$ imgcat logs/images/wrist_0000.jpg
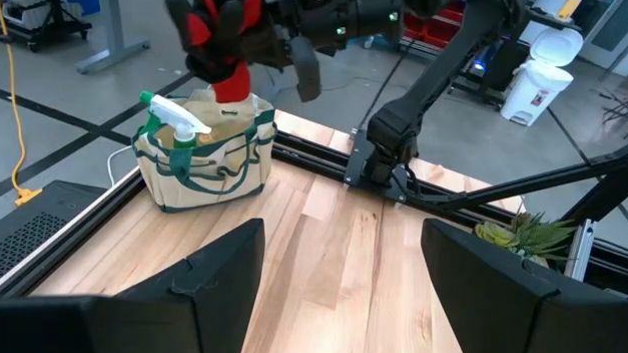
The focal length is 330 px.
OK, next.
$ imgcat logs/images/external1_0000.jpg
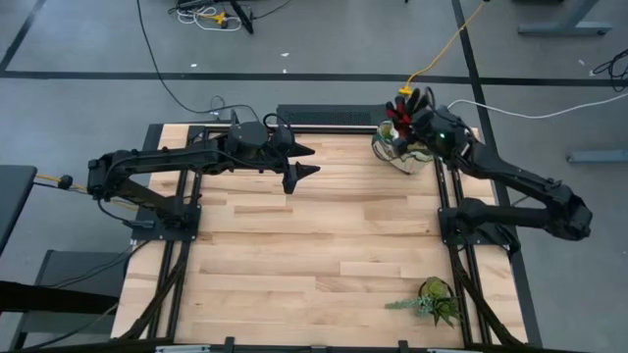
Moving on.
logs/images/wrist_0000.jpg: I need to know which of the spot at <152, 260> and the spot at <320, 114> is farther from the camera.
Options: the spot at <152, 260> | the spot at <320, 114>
the spot at <320, 114>
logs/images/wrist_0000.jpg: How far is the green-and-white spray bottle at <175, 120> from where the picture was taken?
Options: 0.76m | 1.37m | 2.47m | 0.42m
0.42m
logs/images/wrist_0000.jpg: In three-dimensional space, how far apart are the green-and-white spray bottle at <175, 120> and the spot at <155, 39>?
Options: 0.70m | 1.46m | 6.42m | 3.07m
3.07m
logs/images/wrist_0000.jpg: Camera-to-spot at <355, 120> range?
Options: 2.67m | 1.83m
2.67m
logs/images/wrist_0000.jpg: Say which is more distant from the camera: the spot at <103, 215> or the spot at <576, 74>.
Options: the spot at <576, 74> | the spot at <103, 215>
the spot at <576, 74>
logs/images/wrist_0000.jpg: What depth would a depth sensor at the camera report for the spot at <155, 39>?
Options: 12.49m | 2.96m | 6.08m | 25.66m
2.96m
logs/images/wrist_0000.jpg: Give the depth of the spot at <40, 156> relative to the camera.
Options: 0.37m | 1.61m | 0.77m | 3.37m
1.61m
